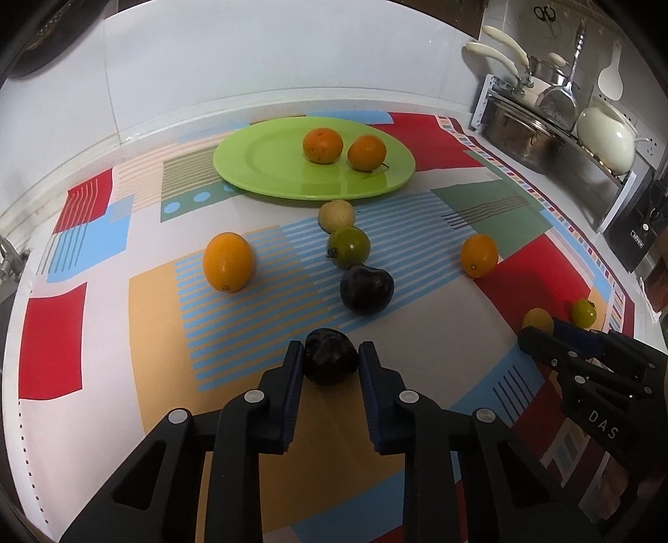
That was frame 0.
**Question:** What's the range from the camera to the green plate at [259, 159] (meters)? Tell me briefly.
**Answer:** 0.249 metres or so.

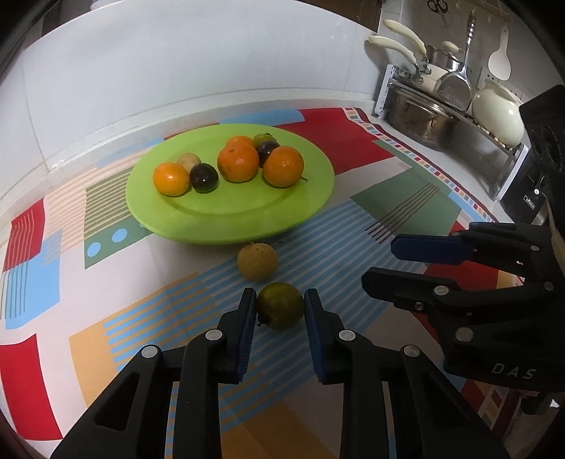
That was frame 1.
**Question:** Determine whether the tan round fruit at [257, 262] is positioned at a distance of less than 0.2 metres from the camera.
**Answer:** yes

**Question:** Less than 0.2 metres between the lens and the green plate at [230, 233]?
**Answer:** yes

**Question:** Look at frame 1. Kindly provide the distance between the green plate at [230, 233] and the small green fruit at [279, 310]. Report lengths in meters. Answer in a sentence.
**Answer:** The distance is about 0.068 metres.

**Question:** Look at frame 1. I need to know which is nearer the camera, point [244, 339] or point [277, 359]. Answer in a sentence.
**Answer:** It looks like point [244, 339] is nearer.

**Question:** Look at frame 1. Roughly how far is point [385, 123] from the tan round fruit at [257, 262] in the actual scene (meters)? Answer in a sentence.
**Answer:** They're about 0.551 metres apart.

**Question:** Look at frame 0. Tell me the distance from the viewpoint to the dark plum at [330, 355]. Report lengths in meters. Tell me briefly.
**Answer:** Roughly 0.111 metres.

